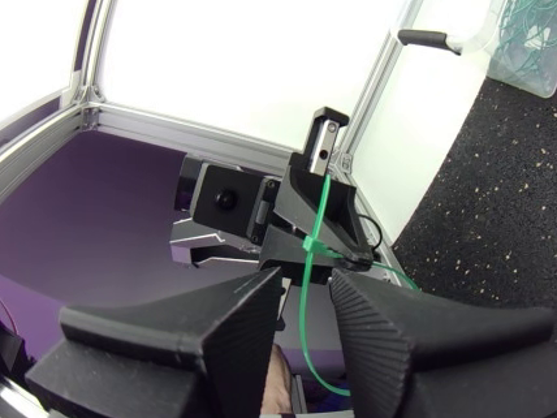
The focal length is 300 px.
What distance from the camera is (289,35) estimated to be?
651mm

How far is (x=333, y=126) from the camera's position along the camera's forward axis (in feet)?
0.649

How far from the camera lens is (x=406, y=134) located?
56.6cm

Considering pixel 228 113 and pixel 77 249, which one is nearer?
pixel 228 113

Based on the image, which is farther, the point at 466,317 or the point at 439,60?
the point at 439,60

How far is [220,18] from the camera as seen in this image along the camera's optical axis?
616mm

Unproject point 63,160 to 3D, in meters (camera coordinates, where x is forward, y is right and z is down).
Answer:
(1.408, -1.298, -0.264)

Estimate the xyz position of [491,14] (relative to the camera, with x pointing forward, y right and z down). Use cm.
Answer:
(16.0, 17.5, -16.4)

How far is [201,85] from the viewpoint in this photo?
0.711 metres

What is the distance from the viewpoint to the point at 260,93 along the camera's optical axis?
73.4 cm

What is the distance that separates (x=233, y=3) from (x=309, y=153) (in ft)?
2.031

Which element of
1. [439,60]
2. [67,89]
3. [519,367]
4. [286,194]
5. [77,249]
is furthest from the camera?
[77,249]

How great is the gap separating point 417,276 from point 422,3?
66.6 centimetres

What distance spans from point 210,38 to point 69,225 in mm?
1167

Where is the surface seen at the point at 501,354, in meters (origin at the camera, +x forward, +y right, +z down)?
(0.037, 0.039, 0.027)

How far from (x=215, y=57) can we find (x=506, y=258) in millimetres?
742

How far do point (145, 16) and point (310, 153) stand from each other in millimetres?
699

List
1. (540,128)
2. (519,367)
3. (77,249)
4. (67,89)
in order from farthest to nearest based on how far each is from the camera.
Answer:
1. (77,249)
2. (67,89)
3. (540,128)
4. (519,367)

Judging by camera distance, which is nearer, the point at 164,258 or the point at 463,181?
the point at 463,181

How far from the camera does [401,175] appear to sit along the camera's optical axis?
0.561 metres

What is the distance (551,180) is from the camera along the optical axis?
229 mm

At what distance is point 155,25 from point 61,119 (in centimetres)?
33.0

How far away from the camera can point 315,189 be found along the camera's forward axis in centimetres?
18.4
